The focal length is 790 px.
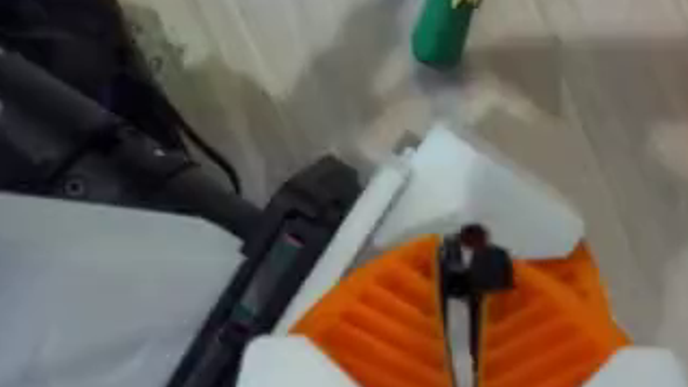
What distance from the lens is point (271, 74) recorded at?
0.418 metres

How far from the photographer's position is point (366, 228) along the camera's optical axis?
0.702 feet

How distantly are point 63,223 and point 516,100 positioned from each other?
0.829ft

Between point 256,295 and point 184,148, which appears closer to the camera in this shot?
point 256,295

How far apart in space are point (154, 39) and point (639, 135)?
252mm

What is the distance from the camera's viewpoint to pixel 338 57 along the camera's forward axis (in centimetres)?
40.8

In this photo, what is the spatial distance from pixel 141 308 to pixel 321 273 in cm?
4.6

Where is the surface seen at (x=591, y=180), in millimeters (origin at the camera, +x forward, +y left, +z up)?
(385, -124, 7)

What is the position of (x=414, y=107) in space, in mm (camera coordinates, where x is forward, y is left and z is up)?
(402, -36, 44)

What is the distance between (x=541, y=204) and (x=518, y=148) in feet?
0.589

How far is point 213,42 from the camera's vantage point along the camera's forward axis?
0.423 m

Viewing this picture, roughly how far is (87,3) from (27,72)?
6.97 inches

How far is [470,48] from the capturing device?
0.390 m

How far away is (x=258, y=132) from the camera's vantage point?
42.5cm

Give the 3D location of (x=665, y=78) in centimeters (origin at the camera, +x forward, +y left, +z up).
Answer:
(36.9, -15.5, 5.6)

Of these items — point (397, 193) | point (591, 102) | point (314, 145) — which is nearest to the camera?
point (397, 193)

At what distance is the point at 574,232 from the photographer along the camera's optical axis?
220mm

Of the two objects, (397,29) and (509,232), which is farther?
(397,29)

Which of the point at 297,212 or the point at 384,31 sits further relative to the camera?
the point at 384,31

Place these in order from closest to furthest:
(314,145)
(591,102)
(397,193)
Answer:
1. (397,193)
2. (591,102)
3. (314,145)

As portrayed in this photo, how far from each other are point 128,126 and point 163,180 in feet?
0.087

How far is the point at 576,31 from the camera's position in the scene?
1.234ft

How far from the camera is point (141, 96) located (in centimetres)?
42.1
